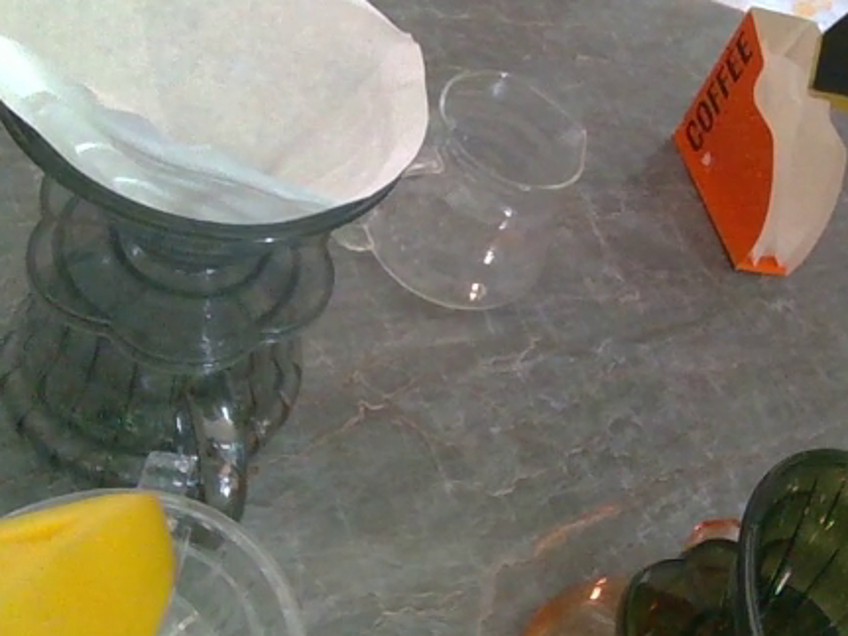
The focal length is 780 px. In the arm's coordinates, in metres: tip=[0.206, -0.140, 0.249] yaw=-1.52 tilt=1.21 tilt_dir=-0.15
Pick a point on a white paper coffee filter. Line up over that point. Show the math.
White paper coffee filter: pixel (191, 62)
Where the gripper would land: below the image
Gap right in the image ≈ -0.073 m
Gap up in the image ≈ 0.150 m
Image right, in the arm's axes = (cos(yaw), sin(yaw)) = (cos(-1.52), sin(-1.52)) = (0.051, -0.999)
Image up, in the arm's axes = (-sin(yaw), cos(yaw)) = (0.999, 0.051)
Move = gap right × image right + gap up × image up = -0.073 × (0.051, -0.999) + 0.150 × (0.999, 0.051) = (0.146, 0.081) m
Goal = tip + move = (0.206, -0.140) + (0.146, 0.081) = (0.352, -0.059) m
Length of the move = √(0.146² + 0.081²) = 0.167 m
Lined up before the move (within 0.02 m)? 0.167 ≥ 0.02, so no
